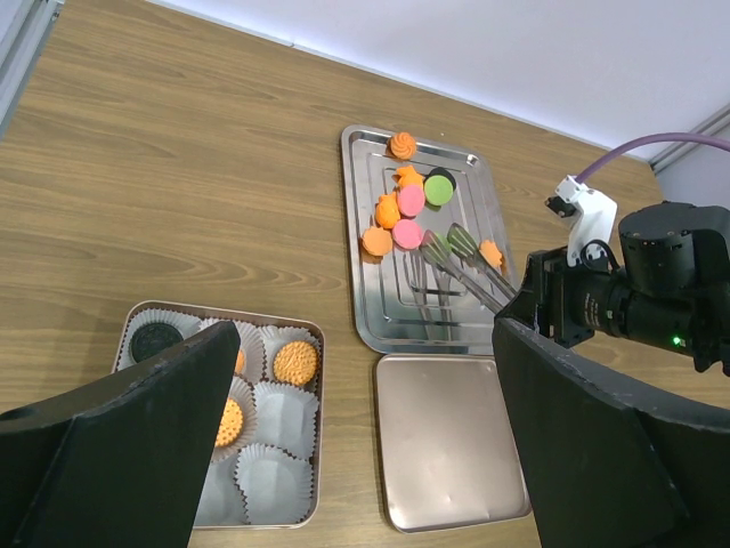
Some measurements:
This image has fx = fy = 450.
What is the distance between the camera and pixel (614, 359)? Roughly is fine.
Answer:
26 in.
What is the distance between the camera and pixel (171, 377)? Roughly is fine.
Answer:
4 in.
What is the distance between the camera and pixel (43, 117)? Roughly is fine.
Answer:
19 in.
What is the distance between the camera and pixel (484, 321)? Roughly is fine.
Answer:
23 in.
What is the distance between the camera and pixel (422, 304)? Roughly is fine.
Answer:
22 in.
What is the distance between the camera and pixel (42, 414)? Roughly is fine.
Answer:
3 in.
